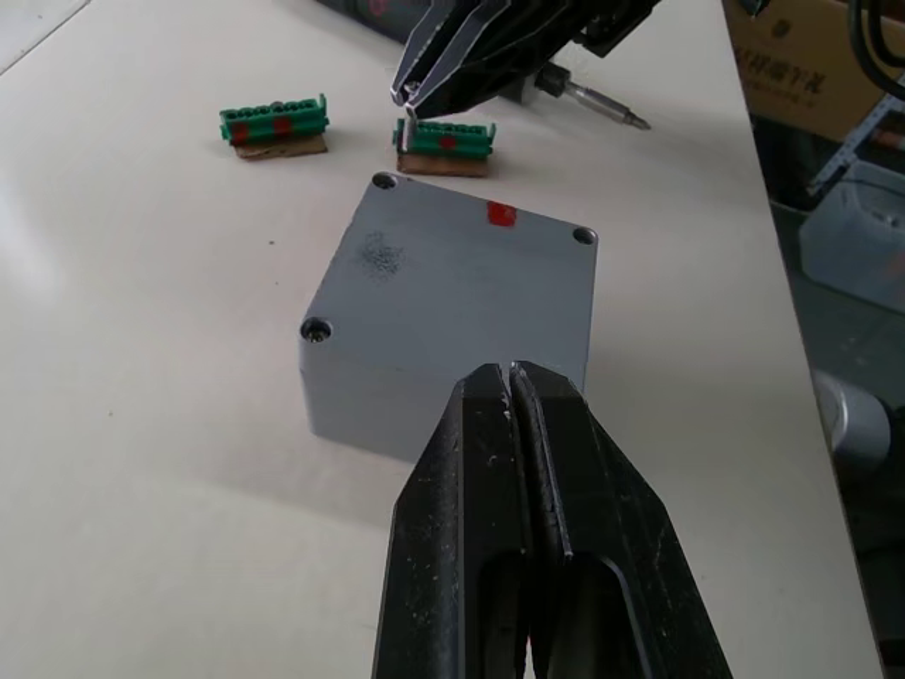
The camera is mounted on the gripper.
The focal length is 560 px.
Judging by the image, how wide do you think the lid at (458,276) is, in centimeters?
7.8 cm

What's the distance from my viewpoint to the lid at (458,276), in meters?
0.170 m

